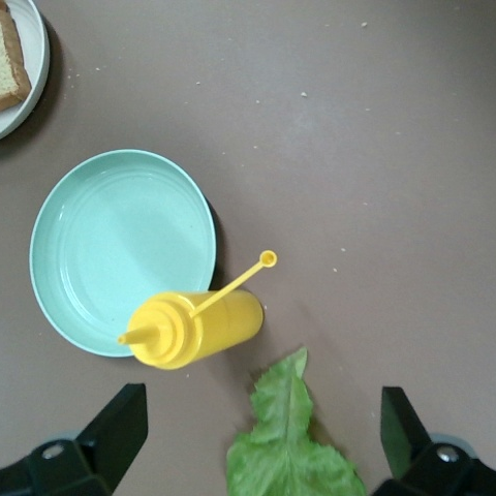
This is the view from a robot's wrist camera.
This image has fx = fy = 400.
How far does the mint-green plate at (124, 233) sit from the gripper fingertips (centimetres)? about 29.8 centimetres
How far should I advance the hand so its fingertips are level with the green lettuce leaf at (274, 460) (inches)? about 6.7 inches
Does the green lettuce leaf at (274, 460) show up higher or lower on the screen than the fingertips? lower
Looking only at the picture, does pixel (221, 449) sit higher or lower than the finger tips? lower
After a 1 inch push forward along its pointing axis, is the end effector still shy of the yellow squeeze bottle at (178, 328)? yes
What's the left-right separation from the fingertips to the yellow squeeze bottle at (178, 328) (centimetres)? left by 5.5 centimetres
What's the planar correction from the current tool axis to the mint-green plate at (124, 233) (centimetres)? left by 15.8 centimetres, then up by 4.9 centimetres
